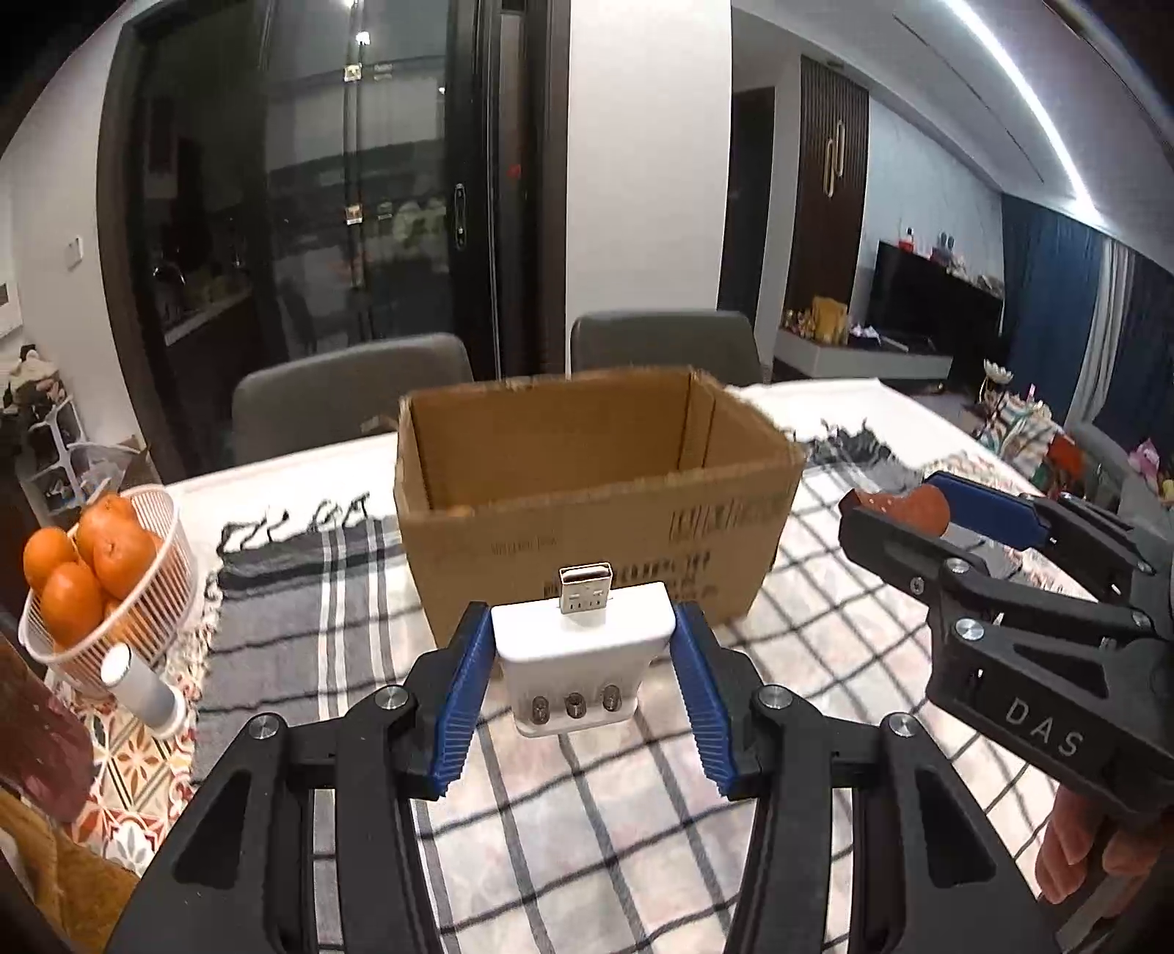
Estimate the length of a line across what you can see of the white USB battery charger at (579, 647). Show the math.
Physical span ≈ 4.4 cm
Edges: (499, 662), (674, 630)
Apparent span = √((674 − 499)² + (662 − 630)²) = 178 px
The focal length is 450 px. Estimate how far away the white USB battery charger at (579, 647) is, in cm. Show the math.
Distance from the camera = focal length × physical span / apparent span = 450 × 4.4 / 178 = 11.1 cm
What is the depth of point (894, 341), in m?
2.69
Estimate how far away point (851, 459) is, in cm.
54.6
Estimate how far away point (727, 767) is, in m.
0.07
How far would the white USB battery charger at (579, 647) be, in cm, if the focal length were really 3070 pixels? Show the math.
Distance from the camera = focal length × physical span / apparent span = 3070 × 4.4 / 178 = 75.9 cm
